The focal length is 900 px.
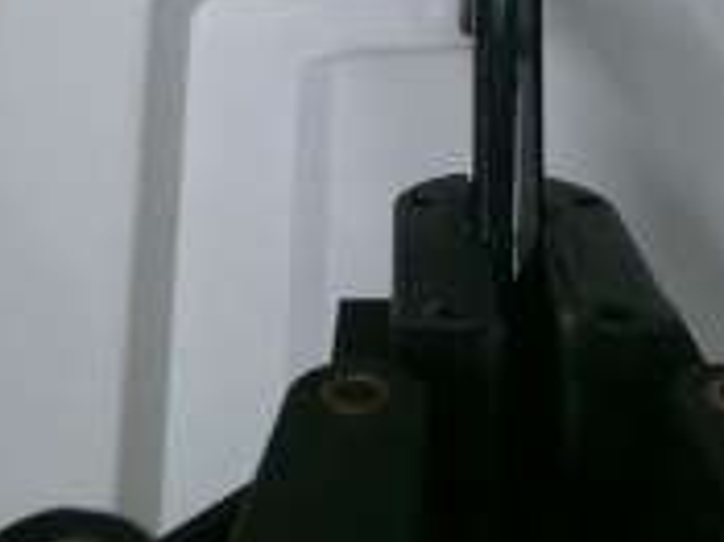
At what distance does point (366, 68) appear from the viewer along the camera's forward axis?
13.3 cm

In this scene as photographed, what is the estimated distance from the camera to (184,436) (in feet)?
0.45

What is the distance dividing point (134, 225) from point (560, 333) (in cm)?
8.1

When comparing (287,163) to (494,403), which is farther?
(287,163)

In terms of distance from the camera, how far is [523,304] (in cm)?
8.8

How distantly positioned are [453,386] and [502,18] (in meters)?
0.04

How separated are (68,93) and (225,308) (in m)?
0.04

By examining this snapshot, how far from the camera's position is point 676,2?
118 millimetres

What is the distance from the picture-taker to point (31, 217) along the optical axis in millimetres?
142

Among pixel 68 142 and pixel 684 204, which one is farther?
pixel 68 142

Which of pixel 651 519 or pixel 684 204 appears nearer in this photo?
pixel 651 519

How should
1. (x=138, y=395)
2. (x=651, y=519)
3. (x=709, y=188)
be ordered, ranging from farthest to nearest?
1. (x=138, y=395)
2. (x=709, y=188)
3. (x=651, y=519)

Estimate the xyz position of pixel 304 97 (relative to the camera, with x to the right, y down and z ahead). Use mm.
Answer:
(-9, -27, 137)

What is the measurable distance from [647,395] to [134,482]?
86 millimetres

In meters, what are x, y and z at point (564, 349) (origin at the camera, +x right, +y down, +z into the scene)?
(0.017, 0.006, 0.075)

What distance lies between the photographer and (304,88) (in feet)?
0.45

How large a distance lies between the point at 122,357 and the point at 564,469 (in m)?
0.08

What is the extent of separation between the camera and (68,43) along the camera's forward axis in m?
0.14

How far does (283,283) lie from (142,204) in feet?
0.08

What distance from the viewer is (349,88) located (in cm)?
13.4

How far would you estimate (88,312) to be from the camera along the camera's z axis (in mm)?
138

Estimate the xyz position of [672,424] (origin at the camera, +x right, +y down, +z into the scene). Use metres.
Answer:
(0.023, 0.011, 0.068)

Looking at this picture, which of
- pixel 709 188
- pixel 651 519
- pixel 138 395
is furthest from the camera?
pixel 138 395
